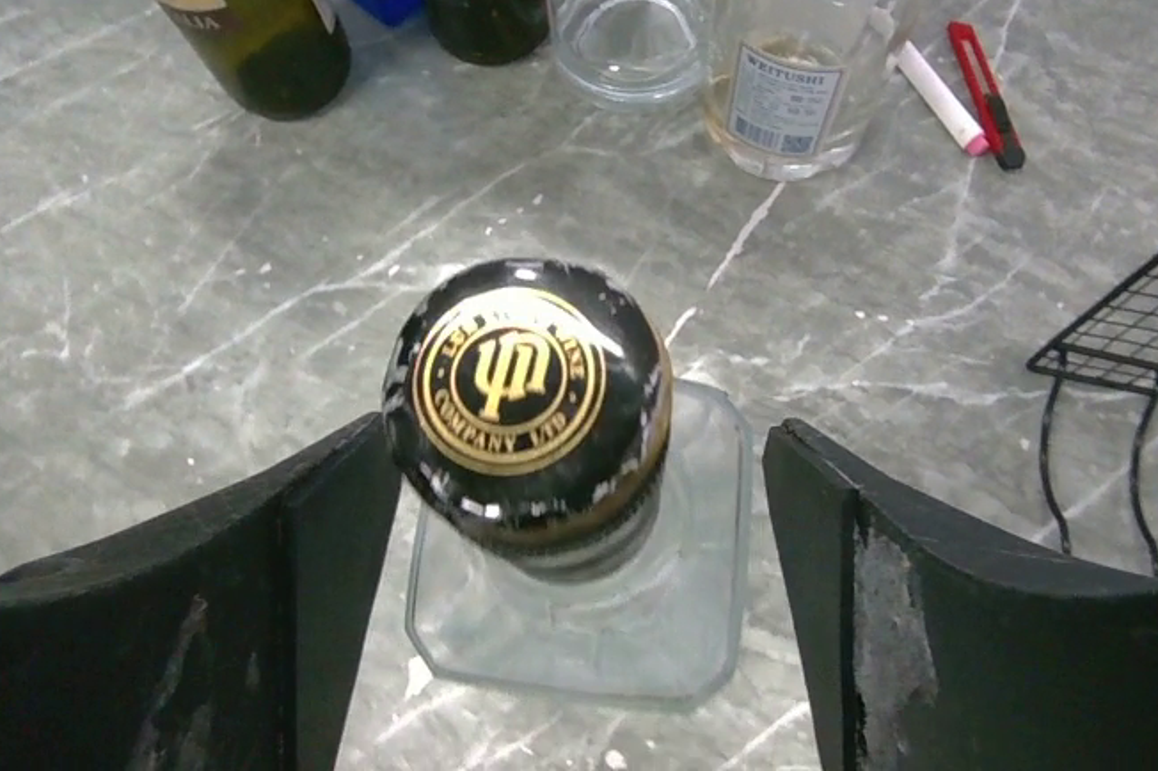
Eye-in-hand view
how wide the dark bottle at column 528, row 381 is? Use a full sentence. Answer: In reality, the dark bottle at column 528, row 381 is 2.8 centimeters wide.
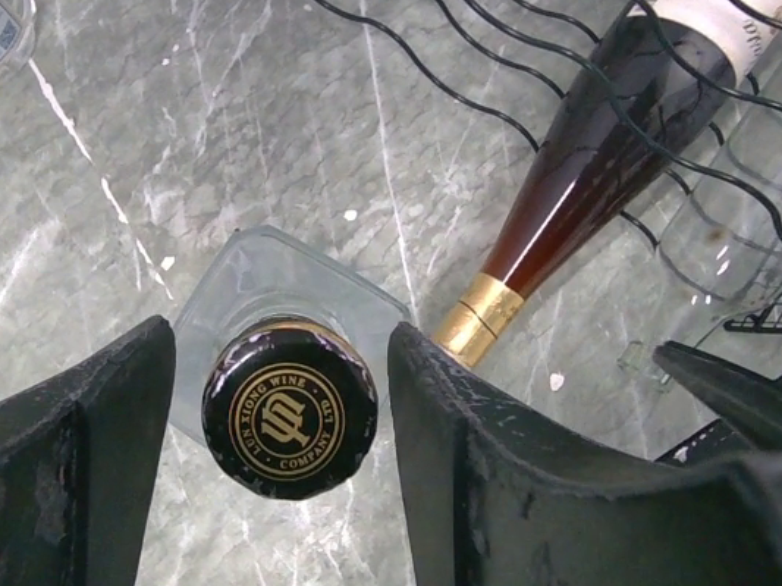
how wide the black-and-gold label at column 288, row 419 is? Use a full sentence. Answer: In reality, the black-and-gold label at column 288, row 419 is 1.8 centimeters wide.
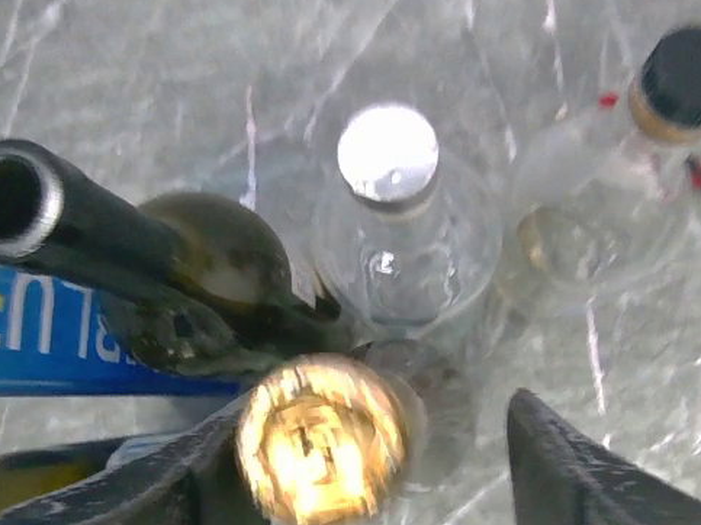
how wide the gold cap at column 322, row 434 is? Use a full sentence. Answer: In reality, the gold cap at column 322, row 434 is 2.8 centimeters wide.
